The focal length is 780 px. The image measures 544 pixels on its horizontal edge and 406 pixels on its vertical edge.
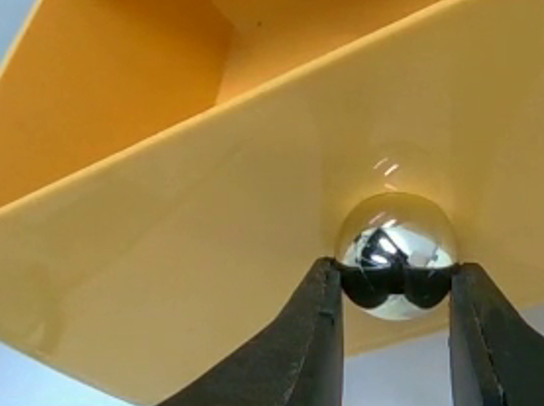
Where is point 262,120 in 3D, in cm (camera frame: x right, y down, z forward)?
(-0.1, -1.4, 13.7)

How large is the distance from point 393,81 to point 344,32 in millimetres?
154

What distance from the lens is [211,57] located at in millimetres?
301

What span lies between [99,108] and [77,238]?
87 mm

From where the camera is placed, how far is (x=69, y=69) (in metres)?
0.24

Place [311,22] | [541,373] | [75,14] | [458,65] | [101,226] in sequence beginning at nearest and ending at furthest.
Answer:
1. [541,373]
2. [458,65]
3. [101,226]
4. [75,14]
5. [311,22]

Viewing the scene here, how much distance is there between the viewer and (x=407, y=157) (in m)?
0.14

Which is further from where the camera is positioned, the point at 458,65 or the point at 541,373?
the point at 458,65

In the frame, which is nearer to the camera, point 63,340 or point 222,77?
point 63,340

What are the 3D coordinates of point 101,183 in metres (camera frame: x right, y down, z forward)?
(-0.032, -0.004, 0.155)

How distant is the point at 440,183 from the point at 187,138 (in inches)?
1.83

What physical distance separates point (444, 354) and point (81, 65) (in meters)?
0.16

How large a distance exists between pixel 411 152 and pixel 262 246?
0.131ft

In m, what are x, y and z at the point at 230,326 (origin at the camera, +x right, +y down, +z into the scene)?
(-0.009, 0.028, 0.182)

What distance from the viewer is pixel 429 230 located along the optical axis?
0.14m

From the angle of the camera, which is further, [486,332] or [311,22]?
[311,22]

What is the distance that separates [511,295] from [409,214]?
1.42 inches

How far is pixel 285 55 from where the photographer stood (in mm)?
289

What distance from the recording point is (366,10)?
27.2cm

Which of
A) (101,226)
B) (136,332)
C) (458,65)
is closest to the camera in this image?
(458,65)

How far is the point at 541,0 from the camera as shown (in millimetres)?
111

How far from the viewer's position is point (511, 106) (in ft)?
0.41

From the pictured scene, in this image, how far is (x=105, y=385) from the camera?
20.9cm
